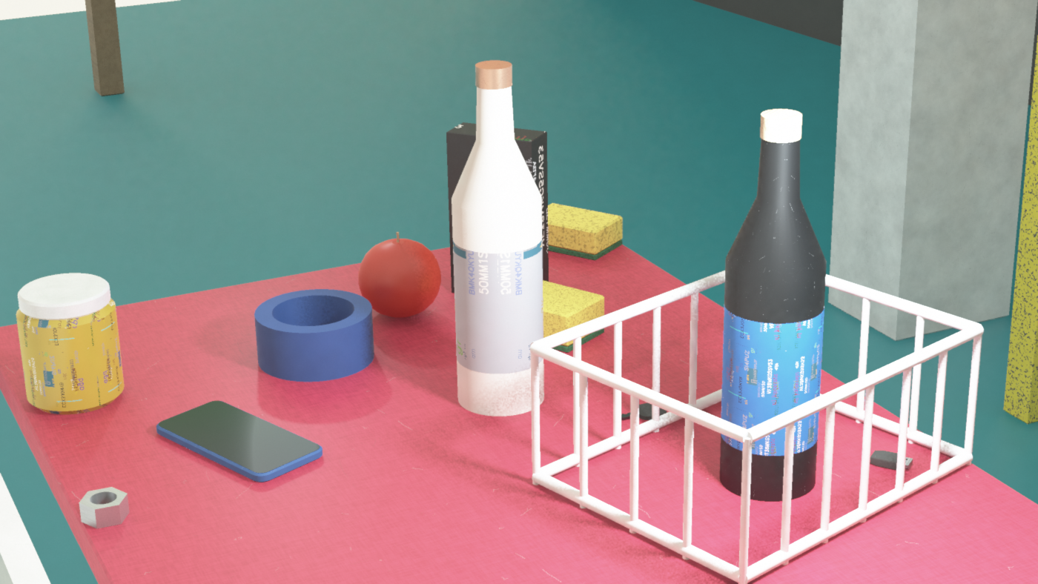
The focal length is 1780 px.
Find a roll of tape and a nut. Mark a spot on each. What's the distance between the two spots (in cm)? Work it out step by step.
Roll of tape: at (314, 344), depth: about 159.6 cm
Nut: at (104, 508), depth: about 135.8 cm
Offset in the image plane: about 17.8 cm
Depth offset = 159.6 - 135.8 = 23.8 cm
Straight-line distance = sqrt(offset in the image plane^2 + depth offset^2) = sqrt(17.8^2 + 23.8^2) = 29.7 cm
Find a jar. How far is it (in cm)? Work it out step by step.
Position in the image: (70, 343)
Opposite edges: (61, 274), (77, 413)
Apparent span = sqrt((77 - 61)^2 + (413 - 274)^2) = 140 px
Physical span: about 12.3 cm
Depth = focal length * physical span / apparent span = 1780 * 12.3 / 140 = 156.4 cm
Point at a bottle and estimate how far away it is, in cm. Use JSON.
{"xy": [773, 321], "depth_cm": 132.8}
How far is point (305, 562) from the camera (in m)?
1.309
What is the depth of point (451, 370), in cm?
162.8
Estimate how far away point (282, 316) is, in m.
1.666
